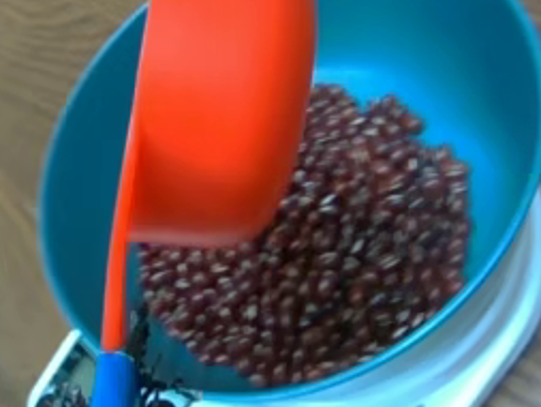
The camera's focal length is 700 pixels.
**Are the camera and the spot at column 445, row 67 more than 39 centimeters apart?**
nope

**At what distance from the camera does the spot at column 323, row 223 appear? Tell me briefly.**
25.7 centimeters from the camera.

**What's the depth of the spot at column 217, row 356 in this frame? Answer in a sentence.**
I'd estimate 23.9 centimeters.

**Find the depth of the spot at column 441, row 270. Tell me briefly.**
Maybe 24.1 centimeters.

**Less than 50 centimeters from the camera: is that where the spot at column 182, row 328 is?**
yep

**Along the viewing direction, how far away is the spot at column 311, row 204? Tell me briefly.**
Approximately 26.1 centimeters.

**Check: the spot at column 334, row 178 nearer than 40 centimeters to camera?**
yep

